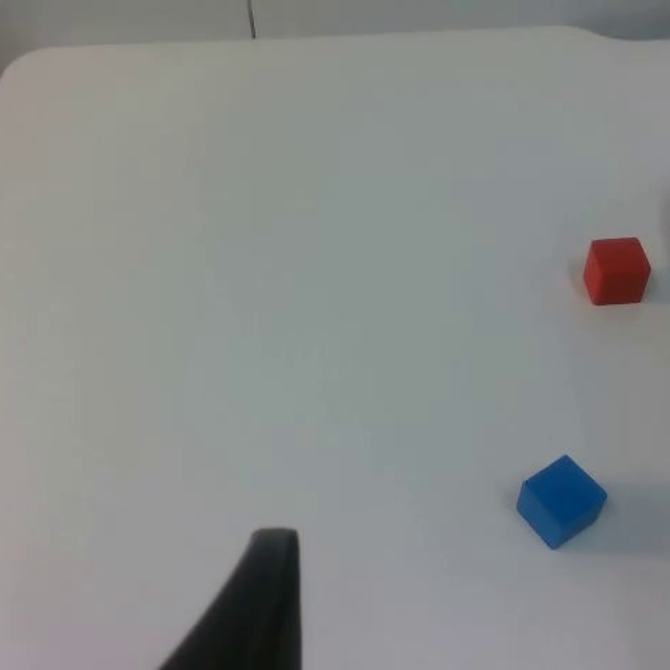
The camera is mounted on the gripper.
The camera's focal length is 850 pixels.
By my estimate, the small blue cube seen at 560,501 is 16.3 inches from the camera.
The breadth of the small blue cube seen at 560,501 is about 1.5 inches.
The red block seen at 616,272 is roughly 1.5 inches across.
Seen from the camera, the red block seen at 616,272 lies at a depth of 20.0 inches.
The small blue cube seen at 560,501 and the red block seen at 616,272 are 6.4 inches apart.
